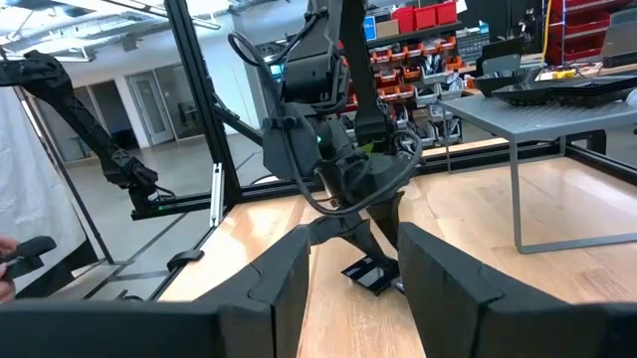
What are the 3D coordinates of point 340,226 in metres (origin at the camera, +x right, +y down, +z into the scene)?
(0.023, 0.049, 0.355)

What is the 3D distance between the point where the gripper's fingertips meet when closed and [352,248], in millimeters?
374

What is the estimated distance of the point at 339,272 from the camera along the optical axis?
0.42 meters

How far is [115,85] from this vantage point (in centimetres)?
437.2

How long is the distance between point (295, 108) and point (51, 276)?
8.451 feet

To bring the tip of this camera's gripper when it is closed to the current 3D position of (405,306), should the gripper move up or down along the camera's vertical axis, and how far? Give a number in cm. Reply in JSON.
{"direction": "down", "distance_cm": 11.5}

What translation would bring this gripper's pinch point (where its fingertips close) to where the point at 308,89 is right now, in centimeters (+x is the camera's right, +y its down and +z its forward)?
(-2.3, -11.5, 23.3)

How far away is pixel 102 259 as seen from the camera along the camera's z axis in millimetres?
2452

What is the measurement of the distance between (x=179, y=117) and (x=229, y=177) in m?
4.30

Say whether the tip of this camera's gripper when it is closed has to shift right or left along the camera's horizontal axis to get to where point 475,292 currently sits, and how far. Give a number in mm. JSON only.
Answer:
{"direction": "right", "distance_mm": 19}

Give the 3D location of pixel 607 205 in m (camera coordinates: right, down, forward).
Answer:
(0.395, 0.033, 0.440)

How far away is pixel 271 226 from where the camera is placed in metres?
0.60

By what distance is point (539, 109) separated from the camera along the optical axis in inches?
16.02

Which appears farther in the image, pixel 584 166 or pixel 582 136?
pixel 582 136

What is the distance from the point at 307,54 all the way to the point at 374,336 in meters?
0.30

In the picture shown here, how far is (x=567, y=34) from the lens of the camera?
128.30 inches

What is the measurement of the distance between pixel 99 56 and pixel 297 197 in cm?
495.5

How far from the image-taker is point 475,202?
0.53 metres

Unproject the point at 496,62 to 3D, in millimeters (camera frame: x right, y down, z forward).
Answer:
(1059, -717, 1930)

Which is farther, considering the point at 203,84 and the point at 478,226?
the point at 203,84

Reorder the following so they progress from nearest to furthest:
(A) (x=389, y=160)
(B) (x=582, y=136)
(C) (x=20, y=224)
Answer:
(A) (x=389, y=160) < (B) (x=582, y=136) < (C) (x=20, y=224)

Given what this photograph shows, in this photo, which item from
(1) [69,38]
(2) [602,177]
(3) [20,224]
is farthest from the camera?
(1) [69,38]

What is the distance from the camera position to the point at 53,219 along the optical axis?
209.4cm

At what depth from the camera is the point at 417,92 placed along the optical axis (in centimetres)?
208.9

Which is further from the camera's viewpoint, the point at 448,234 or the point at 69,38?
the point at 69,38

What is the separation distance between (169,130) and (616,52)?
476.7 cm

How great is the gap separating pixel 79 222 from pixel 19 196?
46.6cm
